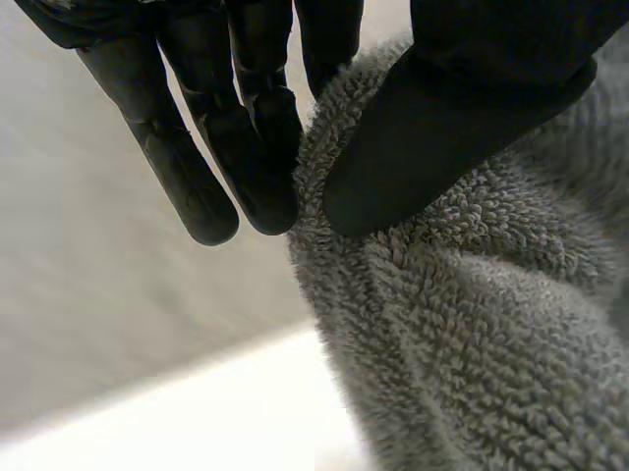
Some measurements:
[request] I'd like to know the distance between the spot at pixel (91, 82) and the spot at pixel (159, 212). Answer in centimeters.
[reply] Looks like 17.7 centimeters.
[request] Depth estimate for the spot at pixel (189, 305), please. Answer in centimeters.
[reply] It's roughly 54.6 centimeters from the lens.
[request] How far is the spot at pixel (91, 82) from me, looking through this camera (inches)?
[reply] 18.6 inches or so.
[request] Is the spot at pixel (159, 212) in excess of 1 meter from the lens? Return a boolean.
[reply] false
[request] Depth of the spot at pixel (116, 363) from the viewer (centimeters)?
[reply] About 48.3 centimeters.
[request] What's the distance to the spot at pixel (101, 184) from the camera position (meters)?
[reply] Roughly 0.478 meters from the viewpoint.
